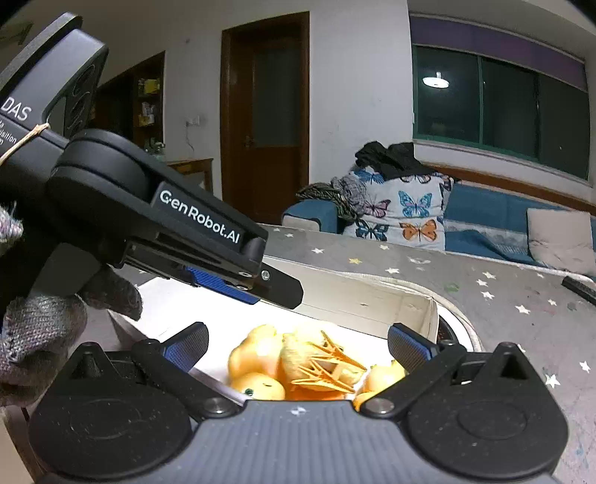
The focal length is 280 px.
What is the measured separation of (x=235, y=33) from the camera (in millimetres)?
1881

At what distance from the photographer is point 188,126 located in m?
2.397

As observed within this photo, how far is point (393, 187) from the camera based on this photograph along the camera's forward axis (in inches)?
61.04

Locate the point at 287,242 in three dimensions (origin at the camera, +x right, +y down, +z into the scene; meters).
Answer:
(-0.022, -0.032, 0.602)

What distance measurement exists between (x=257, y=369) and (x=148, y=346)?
0.453ft

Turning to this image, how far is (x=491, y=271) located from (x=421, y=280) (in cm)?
18.4

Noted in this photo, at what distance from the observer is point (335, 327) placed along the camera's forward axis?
32.4cm

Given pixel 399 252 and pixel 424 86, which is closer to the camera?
pixel 399 252

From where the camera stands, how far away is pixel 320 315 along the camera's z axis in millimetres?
334

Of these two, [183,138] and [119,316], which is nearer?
[119,316]

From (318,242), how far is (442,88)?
240.3 cm

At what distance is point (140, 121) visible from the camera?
2.713m

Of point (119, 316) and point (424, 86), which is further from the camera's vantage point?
point (424, 86)

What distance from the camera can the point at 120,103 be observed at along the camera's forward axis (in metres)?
2.790

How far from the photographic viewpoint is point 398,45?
58.86 inches

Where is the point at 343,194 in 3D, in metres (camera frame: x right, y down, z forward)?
(0.271, -0.369, 1.584)

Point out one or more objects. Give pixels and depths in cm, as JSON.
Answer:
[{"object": "ducks", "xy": [261, 365], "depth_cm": 20.8}, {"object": "box", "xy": [373, 298], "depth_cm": 29.4}]

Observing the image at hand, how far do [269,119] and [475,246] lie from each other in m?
2.002
